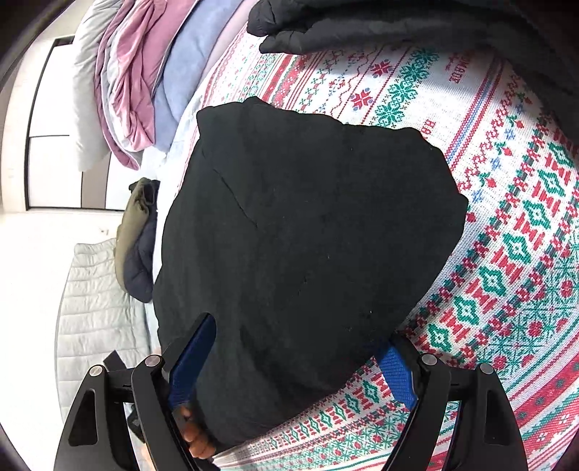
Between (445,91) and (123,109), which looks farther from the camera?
(123,109)

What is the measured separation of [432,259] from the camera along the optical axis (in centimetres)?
7.4

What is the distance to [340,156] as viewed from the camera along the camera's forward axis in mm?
99

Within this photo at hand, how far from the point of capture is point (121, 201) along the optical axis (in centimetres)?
172.1

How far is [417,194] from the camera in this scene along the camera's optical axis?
78 mm

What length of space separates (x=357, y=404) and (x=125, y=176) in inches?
91.21

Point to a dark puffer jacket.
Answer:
[325, 28]

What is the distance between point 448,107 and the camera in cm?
7.1

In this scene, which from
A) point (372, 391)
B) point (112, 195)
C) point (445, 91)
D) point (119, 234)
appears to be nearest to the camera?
point (445, 91)

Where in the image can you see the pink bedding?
[126,83]

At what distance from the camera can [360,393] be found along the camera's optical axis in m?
0.113

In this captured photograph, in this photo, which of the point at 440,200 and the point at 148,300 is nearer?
the point at 440,200

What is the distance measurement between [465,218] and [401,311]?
47 millimetres

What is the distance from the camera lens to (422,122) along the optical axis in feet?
0.274

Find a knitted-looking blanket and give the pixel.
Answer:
[507, 253]

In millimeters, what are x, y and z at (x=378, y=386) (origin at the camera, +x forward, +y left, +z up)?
(105, -51, -78)

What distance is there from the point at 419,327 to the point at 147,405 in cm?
11.7

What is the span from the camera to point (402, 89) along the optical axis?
0.292ft

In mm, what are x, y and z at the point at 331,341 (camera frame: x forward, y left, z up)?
(98, -20, -42)

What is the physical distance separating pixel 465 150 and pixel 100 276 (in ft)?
5.213
